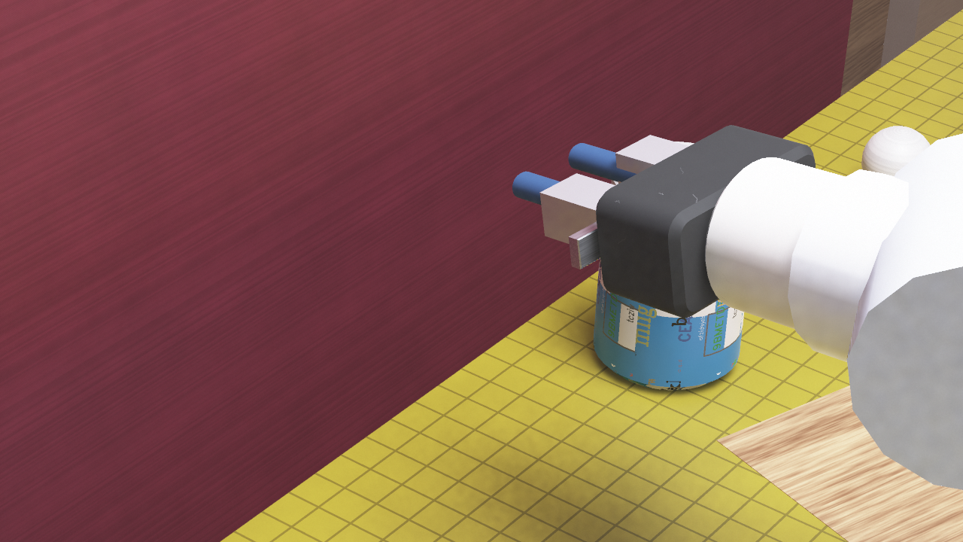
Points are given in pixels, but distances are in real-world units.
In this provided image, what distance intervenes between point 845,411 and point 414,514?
0.241 meters

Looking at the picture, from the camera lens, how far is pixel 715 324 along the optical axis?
3.986 feet

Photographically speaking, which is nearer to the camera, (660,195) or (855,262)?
(855,262)

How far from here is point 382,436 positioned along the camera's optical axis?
46.96 inches

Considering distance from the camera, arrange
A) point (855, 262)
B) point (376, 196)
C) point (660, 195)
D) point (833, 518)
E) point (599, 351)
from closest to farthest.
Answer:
point (855, 262), point (660, 195), point (833, 518), point (599, 351), point (376, 196)

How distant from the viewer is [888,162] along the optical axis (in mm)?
1393

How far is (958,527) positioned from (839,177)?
10.17 inches

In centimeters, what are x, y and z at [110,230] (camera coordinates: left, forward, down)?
(18.6, 118.7, -2.0)

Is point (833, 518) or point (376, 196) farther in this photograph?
point (376, 196)

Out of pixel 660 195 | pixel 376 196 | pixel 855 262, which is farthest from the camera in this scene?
pixel 376 196

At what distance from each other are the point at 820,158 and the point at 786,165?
0.488m

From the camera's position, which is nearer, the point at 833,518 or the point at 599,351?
the point at 833,518

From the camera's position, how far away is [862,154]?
4.638 feet

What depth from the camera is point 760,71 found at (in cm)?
173.8

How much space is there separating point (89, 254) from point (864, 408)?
0.450 metres

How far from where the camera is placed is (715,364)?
4.037 feet

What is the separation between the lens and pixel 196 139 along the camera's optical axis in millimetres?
1219

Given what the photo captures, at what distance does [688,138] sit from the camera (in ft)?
5.504

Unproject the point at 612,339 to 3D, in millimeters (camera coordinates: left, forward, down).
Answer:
(-68, 1232, 36)

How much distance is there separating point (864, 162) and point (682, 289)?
46.0 cm

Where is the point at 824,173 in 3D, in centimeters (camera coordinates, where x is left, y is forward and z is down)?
(-14.0, 96.8, -4.0)

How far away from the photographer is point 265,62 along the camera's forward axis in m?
1.244

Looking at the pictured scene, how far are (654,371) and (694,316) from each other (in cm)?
3.9
